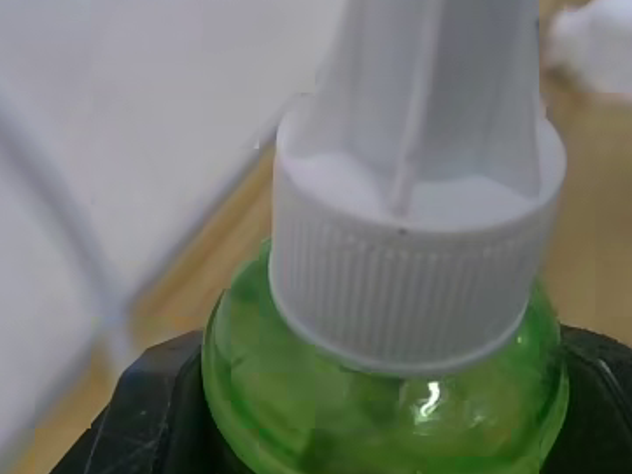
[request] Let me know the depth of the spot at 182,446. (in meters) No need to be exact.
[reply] roughly 0.07 m
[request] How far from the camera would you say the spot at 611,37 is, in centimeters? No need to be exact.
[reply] roughly 35 cm
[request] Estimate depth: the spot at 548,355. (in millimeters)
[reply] roughly 74 mm
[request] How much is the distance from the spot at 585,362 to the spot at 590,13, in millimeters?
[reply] roughly 328 mm
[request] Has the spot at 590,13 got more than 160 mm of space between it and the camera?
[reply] yep
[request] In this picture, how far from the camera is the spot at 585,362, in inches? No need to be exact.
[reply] roughly 3 in
